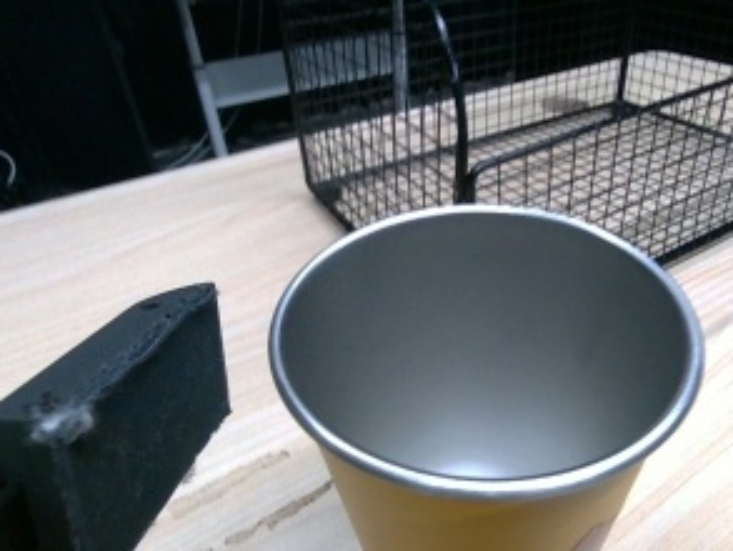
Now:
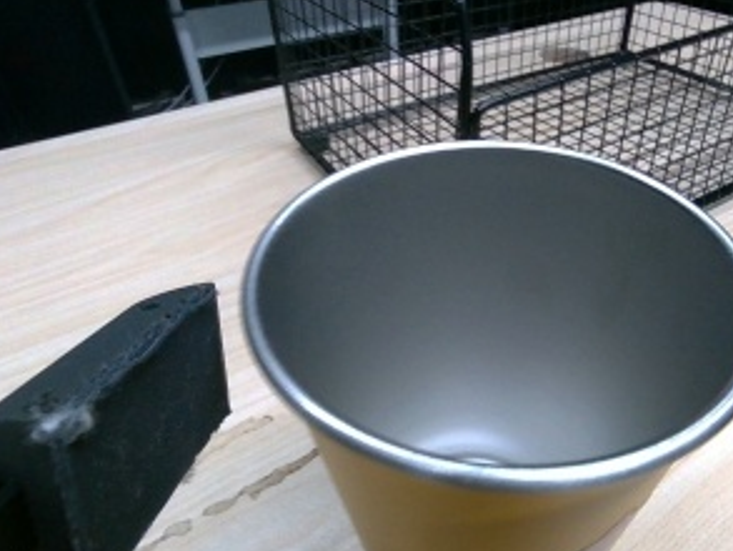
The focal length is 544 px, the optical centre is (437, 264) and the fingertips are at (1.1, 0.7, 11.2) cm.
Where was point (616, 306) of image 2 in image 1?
[588, 349]
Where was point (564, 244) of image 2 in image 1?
[545, 295]
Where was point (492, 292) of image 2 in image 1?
[484, 338]
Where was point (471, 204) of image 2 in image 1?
[464, 261]
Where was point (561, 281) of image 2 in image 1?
[544, 328]
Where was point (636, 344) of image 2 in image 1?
[608, 383]
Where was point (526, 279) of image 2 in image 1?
[514, 326]
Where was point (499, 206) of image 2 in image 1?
[488, 263]
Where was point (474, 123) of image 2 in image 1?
[471, 183]
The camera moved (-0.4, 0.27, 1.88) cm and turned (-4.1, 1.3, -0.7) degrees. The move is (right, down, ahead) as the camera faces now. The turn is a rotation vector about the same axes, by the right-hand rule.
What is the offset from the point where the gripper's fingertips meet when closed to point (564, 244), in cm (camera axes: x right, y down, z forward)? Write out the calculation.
Match in image 1: (545, 295)
Lens distortion: small
Corrected for the turn = (545, 295) rotated by (4.1, -1.3, 0.7) degrees = (532, 257)
Parallax in x = 532 - 564 = -32 px
Pixels from centre = 532 - 437 = 95 px
Depth = (focal length * move right - pixels from centre * move ahead) / parallax = (544 * (-0.4) - 95 * 1.88) / (-32) = (-217.6 - 178.6) / (-32) = -396.2 / (-32) = 12.4 cm
Right of the camera = (x - centre x) * depth / focal length = (564 - 437) * 12.4 / 544 = 2.9 cm
Down from the camera = (y - centre y) * depth / focal length = (244 - 264) * 12.4 / 544 = -0.5 cm
Offset = (right, down, depth) - fingertips = (2.9, -0.5, 12.4) - (1.1, 0.7, 11.2) = (1.8, -1.2, 1.2) cm
Would the fingertips close on that exact spot? maybe
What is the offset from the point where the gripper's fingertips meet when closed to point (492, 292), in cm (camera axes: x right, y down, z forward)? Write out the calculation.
Match in image 1: (484, 338)
Lens distortion: small
Corrected for the turn = (484, 338) rotated by (4.1, -1.3, 0.7) degrees = (471, 299)
Parallax in x = 471 - 492 = -21 px
Pixels from centre = 471 - 437 = 34 px
Depth = (focal length * move right - pixels from centre * move ahead) / parallax = (544 * (-0.4) - 34 * 1.88) / (-21) = (-217.6 - 63.92) / (-21) = -281.52 / (-21) = 13.4 cm
Right of the camera = (x - centre x) * depth / focal length = (492 - 437) * 13.4 / 544 = 1.4 cm
Down from the camera = (y - centre y) * depth / focal length = (292 - 264) * 13.4 / 544 = 0.7 cm
Offset = (right, down, depth) - fingertips = (1.4, 0.7, 13.4) - (1.1, 0.7, 11.2) = (0.3, 0.0, 2.2) cm
Would the fingertips close on that exact spot? no
